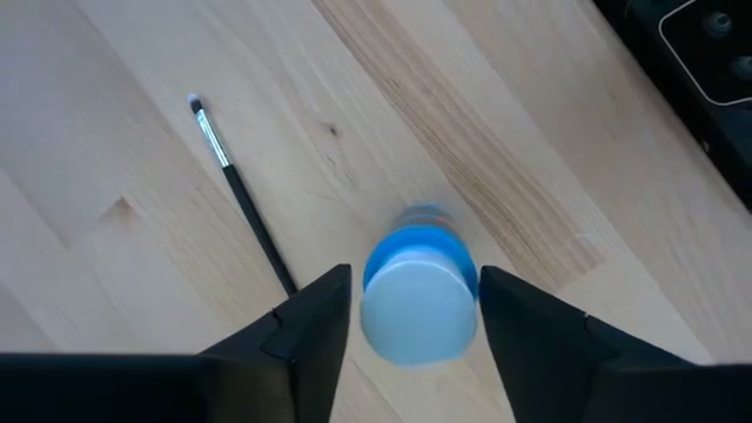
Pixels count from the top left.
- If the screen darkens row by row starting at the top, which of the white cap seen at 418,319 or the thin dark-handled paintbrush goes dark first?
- the thin dark-handled paintbrush
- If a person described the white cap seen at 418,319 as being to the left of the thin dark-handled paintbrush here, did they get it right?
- no
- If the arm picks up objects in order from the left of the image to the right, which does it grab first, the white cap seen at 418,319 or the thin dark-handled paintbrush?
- the thin dark-handled paintbrush
